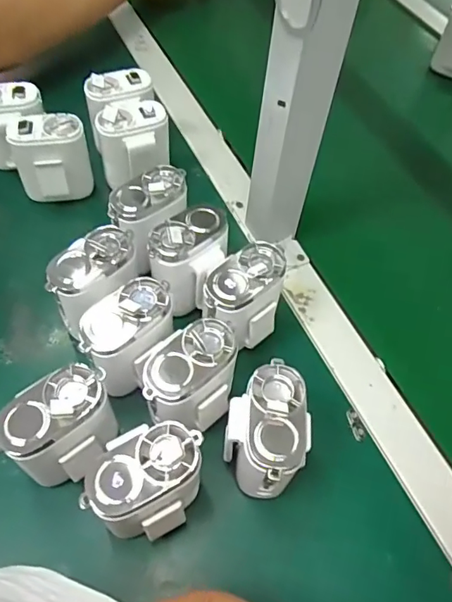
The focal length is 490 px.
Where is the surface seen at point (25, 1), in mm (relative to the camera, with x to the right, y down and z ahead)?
(-219, -327, 531)

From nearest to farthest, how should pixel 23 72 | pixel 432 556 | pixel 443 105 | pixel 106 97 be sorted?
pixel 432 556 → pixel 106 97 → pixel 23 72 → pixel 443 105

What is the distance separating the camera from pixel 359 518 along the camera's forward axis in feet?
1.159

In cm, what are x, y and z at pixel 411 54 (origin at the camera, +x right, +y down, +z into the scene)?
(26.9, -35.7, 71.4)

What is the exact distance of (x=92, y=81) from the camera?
0.476 meters

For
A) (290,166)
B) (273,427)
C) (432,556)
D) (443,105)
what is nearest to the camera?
(273,427)

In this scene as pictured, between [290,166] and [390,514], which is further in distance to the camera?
[290,166]

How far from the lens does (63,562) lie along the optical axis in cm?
33.4

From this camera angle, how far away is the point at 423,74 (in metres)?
0.702

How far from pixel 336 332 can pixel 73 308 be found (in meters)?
0.223

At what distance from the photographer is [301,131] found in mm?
375

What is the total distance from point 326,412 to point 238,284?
0.418ft

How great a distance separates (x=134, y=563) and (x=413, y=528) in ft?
0.639

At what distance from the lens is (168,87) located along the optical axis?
24.10 inches

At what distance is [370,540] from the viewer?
348 mm

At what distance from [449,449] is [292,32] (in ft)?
1.294

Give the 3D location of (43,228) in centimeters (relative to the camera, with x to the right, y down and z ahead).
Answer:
(-17.9, -7.1, 48.1)

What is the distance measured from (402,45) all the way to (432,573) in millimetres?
692

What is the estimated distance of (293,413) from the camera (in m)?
0.306

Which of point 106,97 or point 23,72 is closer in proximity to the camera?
point 106,97

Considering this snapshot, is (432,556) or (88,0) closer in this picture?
(432,556)

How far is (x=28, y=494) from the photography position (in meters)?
0.350

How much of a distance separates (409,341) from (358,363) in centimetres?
11.5
